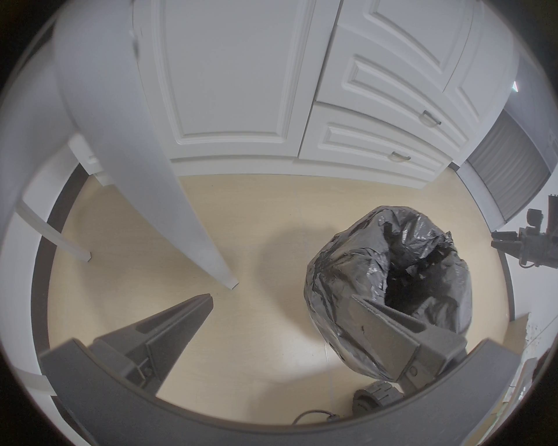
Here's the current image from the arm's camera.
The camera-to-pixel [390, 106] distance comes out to 28.1 cm.
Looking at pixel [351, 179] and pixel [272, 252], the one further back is pixel [351, 179].
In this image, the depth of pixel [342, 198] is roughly 50.5 cm.
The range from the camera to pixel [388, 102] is 27.2 cm.
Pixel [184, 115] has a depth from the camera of 28.1 cm.
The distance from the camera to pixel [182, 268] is 31.8 cm.
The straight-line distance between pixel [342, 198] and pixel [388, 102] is 33.4 cm.
